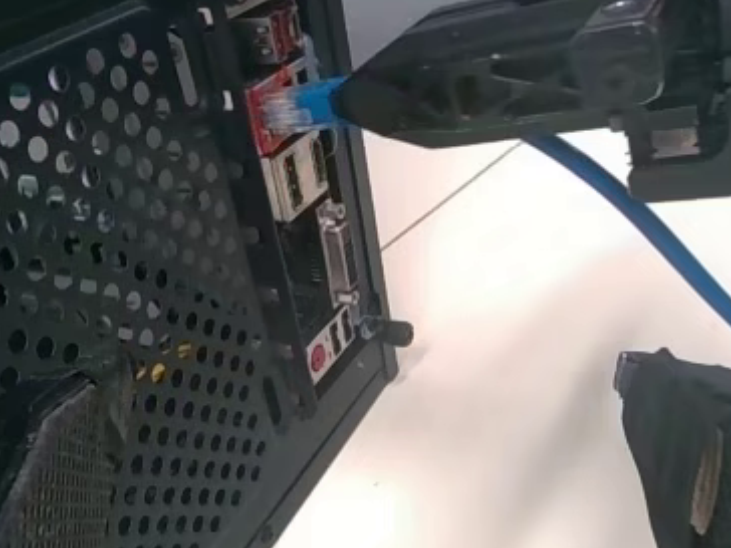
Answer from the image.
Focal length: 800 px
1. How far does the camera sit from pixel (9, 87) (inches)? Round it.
About 6 inches
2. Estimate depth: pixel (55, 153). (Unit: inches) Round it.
About 6 inches
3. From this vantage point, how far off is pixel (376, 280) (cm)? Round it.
About 30 centimetres
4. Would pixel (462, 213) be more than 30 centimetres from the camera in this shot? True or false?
True
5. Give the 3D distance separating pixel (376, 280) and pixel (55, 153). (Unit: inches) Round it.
About 6 inches
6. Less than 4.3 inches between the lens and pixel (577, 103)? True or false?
False
